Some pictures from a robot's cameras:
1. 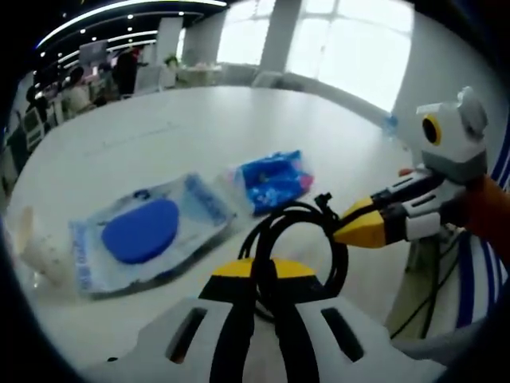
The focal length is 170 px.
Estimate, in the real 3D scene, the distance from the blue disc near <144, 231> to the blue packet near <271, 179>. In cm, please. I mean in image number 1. Roughly 19.3 centimetres in a straight line.
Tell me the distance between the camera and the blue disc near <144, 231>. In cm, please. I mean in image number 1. 15.2 centimetres.
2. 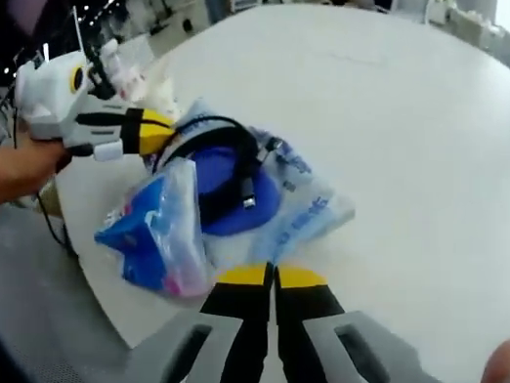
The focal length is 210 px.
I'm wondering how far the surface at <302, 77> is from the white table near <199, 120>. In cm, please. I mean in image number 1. Looks like 239.4 centimetres.
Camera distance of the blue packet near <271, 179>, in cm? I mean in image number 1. About 26.1 centimetres.
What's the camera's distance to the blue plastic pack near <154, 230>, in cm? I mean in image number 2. About 14.1 centimetres from the camera.
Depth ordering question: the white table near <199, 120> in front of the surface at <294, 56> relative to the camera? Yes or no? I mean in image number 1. yes
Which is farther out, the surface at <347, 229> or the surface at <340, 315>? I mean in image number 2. The surface at <347, 229>, it's more distant.
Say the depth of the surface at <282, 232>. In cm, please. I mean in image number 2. The surface at <282, 232> sits about 13.7 centimetres away.
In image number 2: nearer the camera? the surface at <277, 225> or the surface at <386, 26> The surface at <277, 225> is closest.
